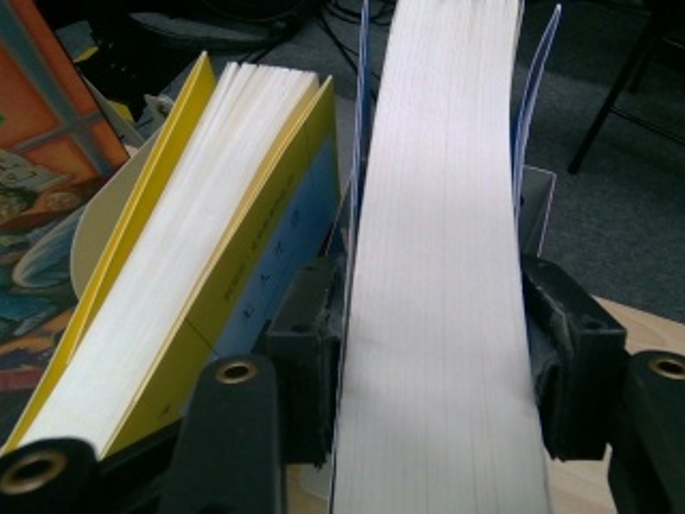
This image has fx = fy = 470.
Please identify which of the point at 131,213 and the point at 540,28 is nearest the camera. The point at 131,213
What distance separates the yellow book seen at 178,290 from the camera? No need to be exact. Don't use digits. One hundred nine millimetres
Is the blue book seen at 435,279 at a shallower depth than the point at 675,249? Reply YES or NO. YES
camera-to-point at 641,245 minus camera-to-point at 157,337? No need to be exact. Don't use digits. Nine hundred ninety millimetres
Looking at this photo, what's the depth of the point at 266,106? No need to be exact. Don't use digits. One hundred forty-two millimetres
